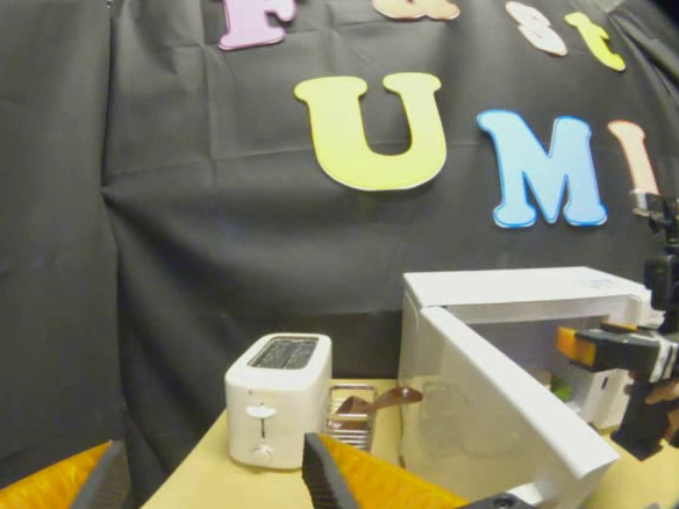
Check whether pixel (98, 322) lies at a greater depth than pixel (26, 329). Return a boolean. Answer: true
What's the camera's distance to pixel (348, 502)? Answer: 9 cm
How much distance separates the camera from pixel (2, 294)? Answer: 44 cm
Which is the more faraway one, pixel (208, 460) or pixel (161, 241)? Answer: pixel (161, 241)
